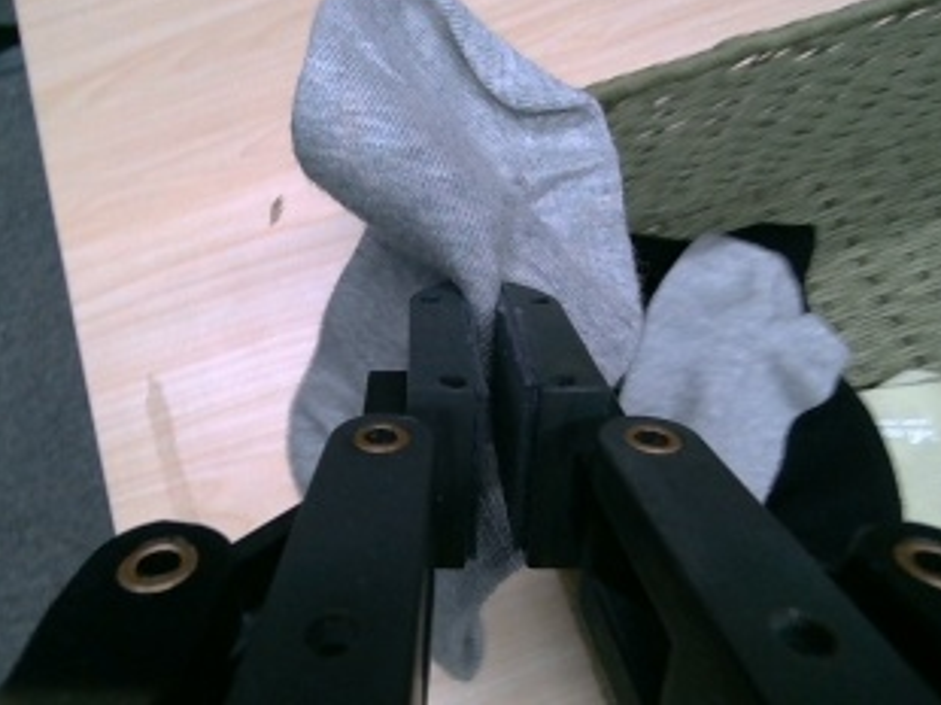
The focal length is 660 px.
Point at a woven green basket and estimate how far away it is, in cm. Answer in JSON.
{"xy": [875, 123], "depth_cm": 29.6}
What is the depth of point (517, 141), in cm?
14.7
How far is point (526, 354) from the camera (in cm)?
9.2
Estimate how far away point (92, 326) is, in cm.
32.4
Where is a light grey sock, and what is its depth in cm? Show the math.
Position in the image: (739, 360)
Edges: (650, 301), (814, 405)
Apparent size = sqrt((814 - 650)^2 + (405 - 301)^2) = 194 px
Physical size ≈ 7.4 cm
Depth = focal length * physical size / apparent size = 660 * 7.4 / 194 = 25.2 cm
